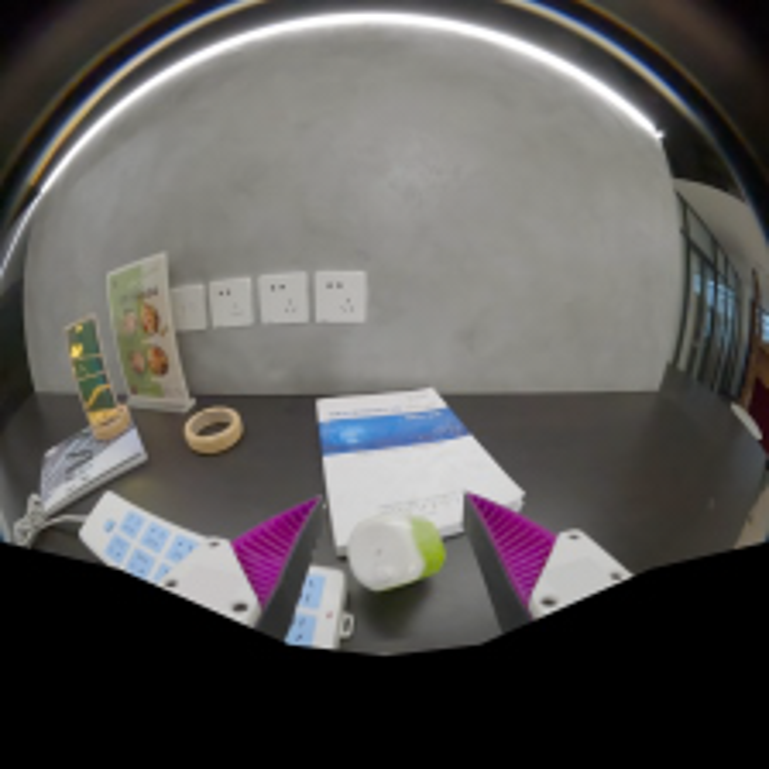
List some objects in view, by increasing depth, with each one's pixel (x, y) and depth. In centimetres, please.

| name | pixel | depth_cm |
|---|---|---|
| white power strip | [320, 619] | 17.4 |
| white and green bottle | [389, 551] | 18.6 |
| white and blue book | [399, 451] | 39.8 |
| beige tape roll | [235, 430] | 42.2 |
| green menu sign | [142, 324] | 43.1 |
| white wall socket | [190, 307] | 47.9 |
| white wall socket | [231, 300] | 48.4 |
| white wall socket | [283, 296] | 49.1 |
| white wall socket | [341, 296] | 50.1 |

